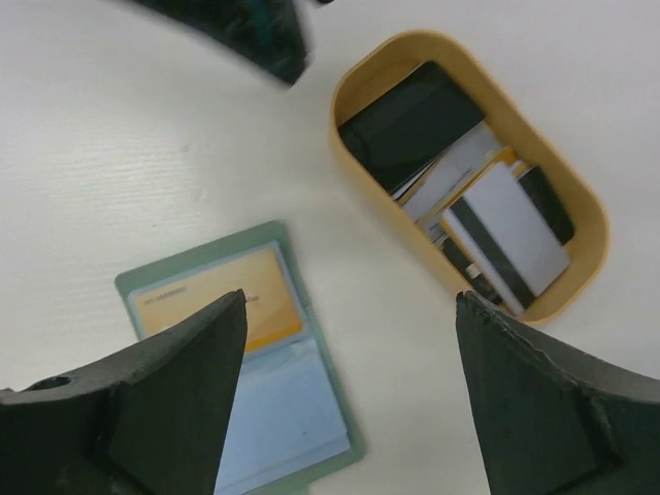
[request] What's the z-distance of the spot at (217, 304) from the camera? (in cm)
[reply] The spot at (217, 304) sits about 12.9 centimeters away.
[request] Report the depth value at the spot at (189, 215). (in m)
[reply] Around 0.285 meters.
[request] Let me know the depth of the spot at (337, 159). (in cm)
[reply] The depth is 28.3 centimeters.
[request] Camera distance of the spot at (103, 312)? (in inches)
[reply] It's 10.8 inches away.
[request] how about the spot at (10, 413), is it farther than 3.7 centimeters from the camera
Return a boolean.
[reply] true
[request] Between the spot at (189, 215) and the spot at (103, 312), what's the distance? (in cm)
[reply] Around 7.7 centimeters, point to point.
